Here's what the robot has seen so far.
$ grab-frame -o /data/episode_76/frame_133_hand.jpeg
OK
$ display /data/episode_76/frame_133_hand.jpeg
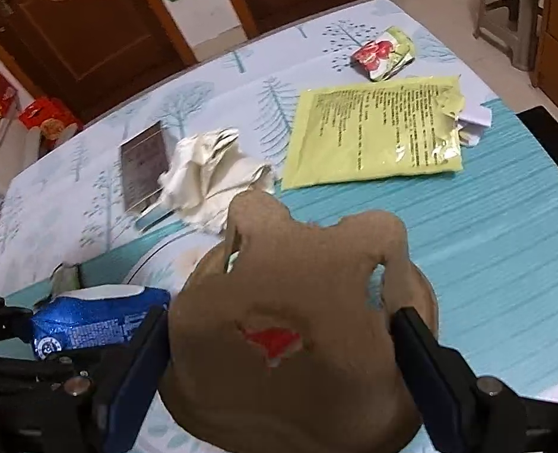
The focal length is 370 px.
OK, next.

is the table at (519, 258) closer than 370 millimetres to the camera Yep
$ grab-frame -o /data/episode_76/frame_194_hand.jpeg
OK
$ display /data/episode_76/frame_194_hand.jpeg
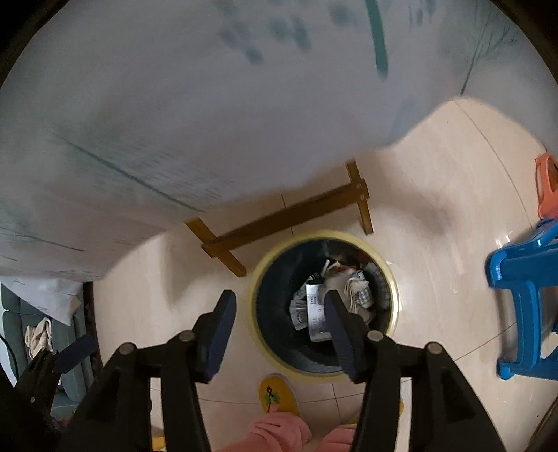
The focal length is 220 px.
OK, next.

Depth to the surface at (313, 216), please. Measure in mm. That's 444 millimetres.
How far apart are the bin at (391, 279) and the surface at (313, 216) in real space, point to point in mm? Somewhere around 225 millimetres.
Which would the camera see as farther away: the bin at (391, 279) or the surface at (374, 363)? It's the bin at (391, 279).
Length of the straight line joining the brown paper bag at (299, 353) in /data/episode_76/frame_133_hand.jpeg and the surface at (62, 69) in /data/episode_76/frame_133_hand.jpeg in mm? roughly 2272 millimetres
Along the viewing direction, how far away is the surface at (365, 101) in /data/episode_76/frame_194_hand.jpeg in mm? About 63 millimetres from the camera.
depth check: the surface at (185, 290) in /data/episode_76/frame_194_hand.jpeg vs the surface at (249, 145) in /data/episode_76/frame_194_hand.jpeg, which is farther I think the surface at (185, 290) in /data/episode_76/frame_194_hand.jpeg.
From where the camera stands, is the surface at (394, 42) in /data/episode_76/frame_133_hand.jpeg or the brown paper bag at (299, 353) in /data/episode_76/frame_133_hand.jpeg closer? The brown paper bag at (299, 353) in /data/episode_76/frame_133_hand.jpeg sits closer.
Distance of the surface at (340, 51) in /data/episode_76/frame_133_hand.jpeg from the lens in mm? Around 369 millimetres.
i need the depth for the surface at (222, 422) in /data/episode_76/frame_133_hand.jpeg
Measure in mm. It's about 100 millimetres away.
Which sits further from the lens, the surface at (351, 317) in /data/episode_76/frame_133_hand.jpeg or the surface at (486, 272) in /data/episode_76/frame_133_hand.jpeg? I think the surface at (486, 272) in /data/episode_76/frame_133_hand.jpeg.
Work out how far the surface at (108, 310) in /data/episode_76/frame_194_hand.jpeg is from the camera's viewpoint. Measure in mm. The camera is 937 millimetres from the surface at (108, 310) in /data/episode_76/frame_194_hand.jpeg.
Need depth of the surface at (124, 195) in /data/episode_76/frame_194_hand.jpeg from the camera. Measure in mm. The surface at (124, 195) in /data/episode_76/frame_194_hand.jpeg sits about 82 millimetres away.
